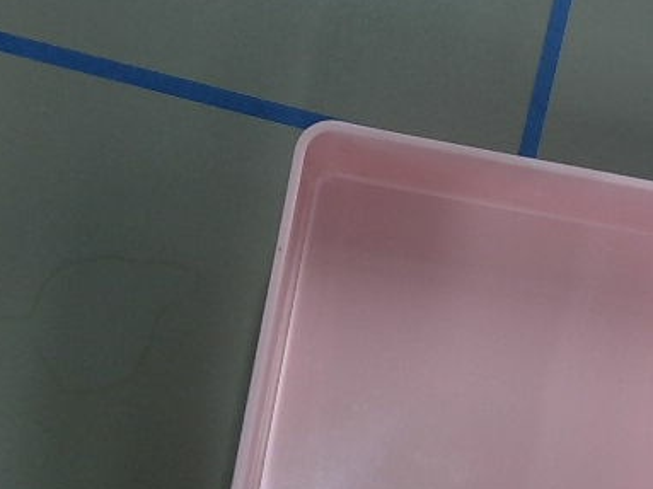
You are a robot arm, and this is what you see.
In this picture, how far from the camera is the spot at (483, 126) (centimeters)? 42.2 cm.
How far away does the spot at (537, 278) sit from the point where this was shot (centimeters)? 42.0 cm.
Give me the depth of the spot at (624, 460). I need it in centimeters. 42.1 cm.
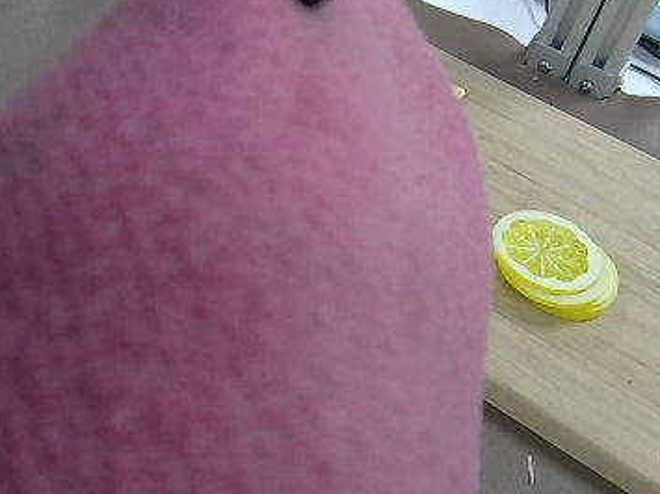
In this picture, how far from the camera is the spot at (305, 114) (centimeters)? 9.4 cm.
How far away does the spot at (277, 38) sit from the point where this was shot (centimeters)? 9.6 cm.
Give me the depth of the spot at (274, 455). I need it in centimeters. 7.6 cm.
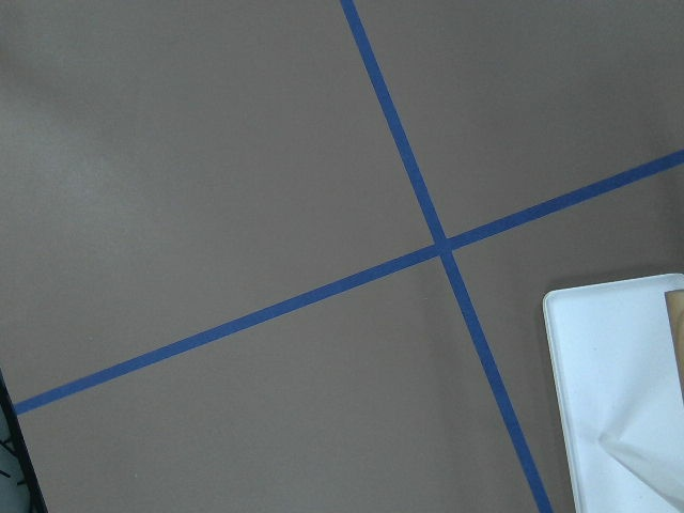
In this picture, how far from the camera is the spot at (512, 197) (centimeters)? 39.1 cm.
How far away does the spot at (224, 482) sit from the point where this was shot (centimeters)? 41.1 cm.
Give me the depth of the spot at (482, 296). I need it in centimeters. 39.1 cm.
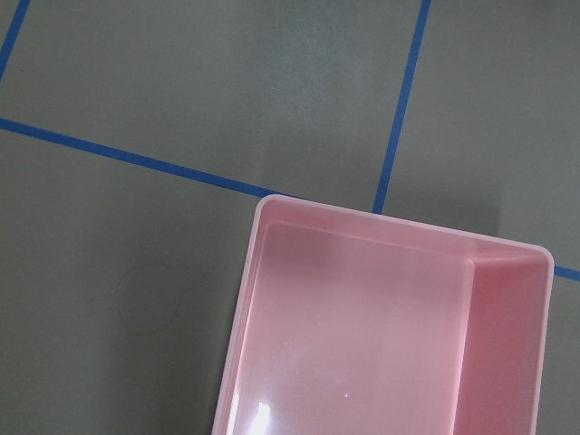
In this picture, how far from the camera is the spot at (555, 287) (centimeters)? 44.6 cm.
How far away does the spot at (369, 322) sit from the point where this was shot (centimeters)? 42.1 cm.
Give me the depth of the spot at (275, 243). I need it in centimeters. 41.9 cm.
